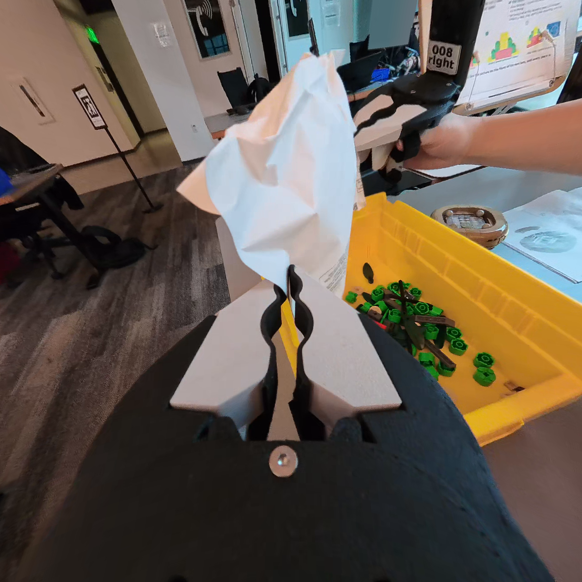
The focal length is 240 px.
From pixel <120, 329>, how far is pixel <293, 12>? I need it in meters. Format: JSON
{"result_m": 4.400}
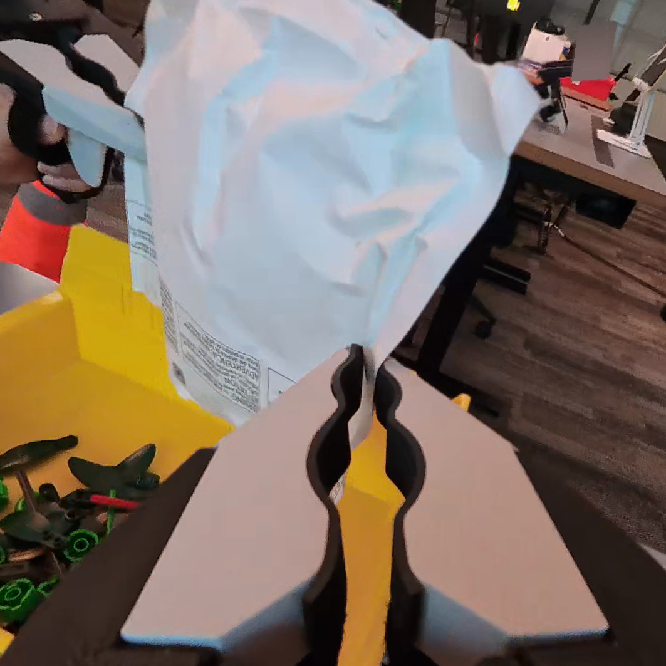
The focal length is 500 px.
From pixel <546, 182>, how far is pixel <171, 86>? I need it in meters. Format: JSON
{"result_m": 1.241}
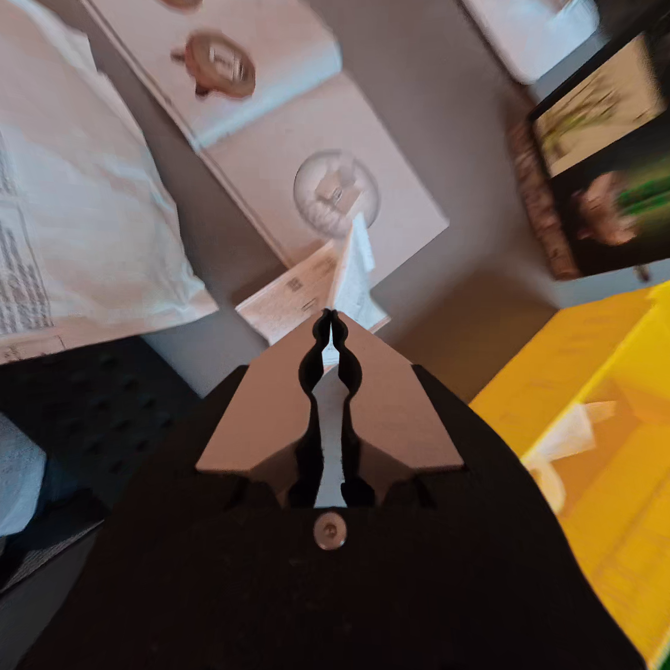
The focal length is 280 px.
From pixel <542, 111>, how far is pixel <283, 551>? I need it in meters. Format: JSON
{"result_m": 0.430}
